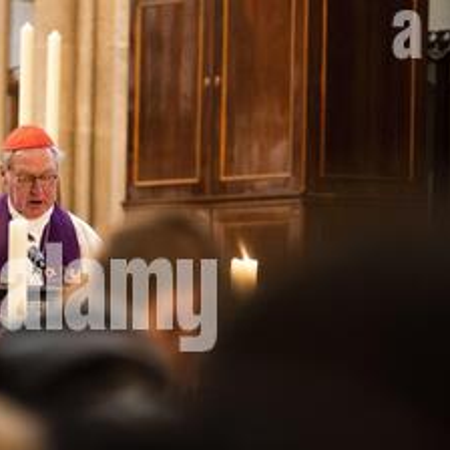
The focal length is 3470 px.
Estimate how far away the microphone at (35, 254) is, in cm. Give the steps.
Opposite edges: (29, 233), (43, 271)
Physical span across the line of sight ≈ 9.4 cm
Span in pixels = sqrt((43 - 29)^2 + (271 - 233)^2) = 40 px
Distance from the camera = focal length * physical span / span in pixels = 3470 * 9.4 / 40 = 815.5 cm
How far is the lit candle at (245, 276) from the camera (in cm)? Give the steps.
Opposite edges: (244, 257), (244, 295)
Physical span across the line of sight ≈ 6.1 cm
Span in pixels = 295 - 257 = 38 px
Distance from the camera = focal length * physical span / span in pixels = 3470 * 6.1 / 38 = 557.0 cm
